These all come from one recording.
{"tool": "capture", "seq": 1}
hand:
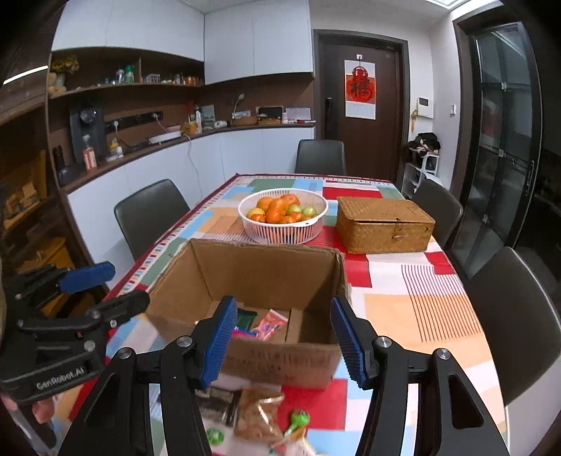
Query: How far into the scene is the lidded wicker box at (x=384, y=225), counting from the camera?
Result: ~46.8 centimeters.
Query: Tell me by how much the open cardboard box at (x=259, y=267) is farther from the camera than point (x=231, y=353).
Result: ~11.2 centimeters.
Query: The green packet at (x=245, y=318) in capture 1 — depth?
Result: ~34.1 centimeters.
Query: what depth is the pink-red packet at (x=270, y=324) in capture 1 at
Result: ~33.8 centimeters.
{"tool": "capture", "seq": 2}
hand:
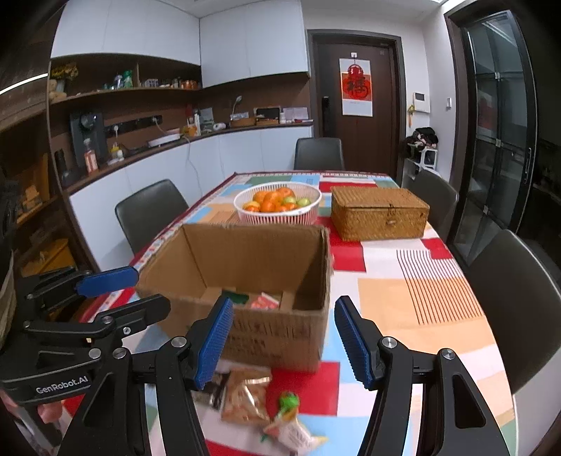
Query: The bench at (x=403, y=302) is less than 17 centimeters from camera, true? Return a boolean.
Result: False
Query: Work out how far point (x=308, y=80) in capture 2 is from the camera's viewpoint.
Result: ~164.4 centimeters.
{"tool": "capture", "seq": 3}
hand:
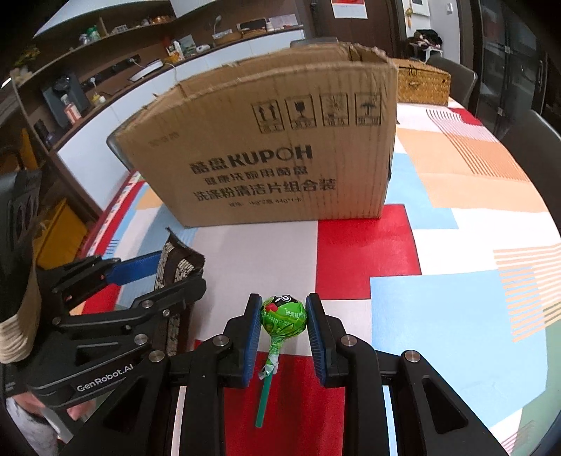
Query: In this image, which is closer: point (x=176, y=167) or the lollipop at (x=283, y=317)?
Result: The lollipop at (x=283, y=317).
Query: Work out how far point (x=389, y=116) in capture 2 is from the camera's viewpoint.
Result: ~182.8 centimeters.
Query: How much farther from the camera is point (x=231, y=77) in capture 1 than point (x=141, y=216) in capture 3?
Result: 117.8 centimeters.
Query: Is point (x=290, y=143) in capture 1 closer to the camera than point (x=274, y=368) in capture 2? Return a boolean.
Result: False
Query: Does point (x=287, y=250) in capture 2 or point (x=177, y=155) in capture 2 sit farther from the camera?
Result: Point (x=177, y=155) in capture 2.
